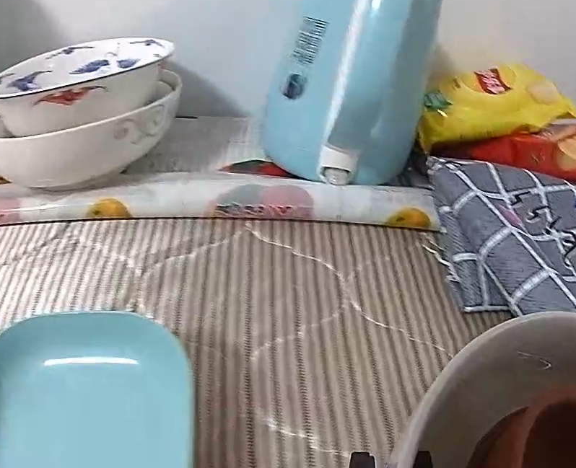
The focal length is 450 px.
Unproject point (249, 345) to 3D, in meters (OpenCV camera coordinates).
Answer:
(-0.025, 0.069, 0.275)

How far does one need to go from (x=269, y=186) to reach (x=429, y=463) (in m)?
0.289

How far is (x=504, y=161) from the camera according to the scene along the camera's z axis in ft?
1.369

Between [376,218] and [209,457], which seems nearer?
[209,457]

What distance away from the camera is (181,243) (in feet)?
1.111

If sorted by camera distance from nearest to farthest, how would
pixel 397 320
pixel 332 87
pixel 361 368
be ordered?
pixel 361 368 → pixel 397 320 → pixel 332 87

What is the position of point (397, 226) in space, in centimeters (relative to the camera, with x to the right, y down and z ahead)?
(9.2, -0.7, 37.2)

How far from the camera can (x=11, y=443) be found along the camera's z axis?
0.195 metres

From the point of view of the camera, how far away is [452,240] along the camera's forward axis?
331 mm

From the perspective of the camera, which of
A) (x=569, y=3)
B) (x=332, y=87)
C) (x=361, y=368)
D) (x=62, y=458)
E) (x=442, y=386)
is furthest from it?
(x=569, y=3)

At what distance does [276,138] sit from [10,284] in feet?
0.833

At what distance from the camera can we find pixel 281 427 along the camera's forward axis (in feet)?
0.766

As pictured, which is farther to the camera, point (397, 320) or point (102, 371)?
point (397, 320)

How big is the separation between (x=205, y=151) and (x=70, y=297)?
207 mm

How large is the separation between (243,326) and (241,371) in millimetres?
35

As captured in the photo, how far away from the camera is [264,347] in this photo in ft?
0.901

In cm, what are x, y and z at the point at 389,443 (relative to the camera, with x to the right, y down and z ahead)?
(5.6, 11.9, 22.8)

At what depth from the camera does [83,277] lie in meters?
0.305

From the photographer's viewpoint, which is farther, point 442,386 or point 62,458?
point 62,458

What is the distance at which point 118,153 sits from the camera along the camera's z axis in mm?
338

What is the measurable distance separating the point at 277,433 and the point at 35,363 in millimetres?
152

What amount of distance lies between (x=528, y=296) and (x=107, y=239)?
31.5cm

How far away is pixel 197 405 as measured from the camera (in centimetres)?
23.9
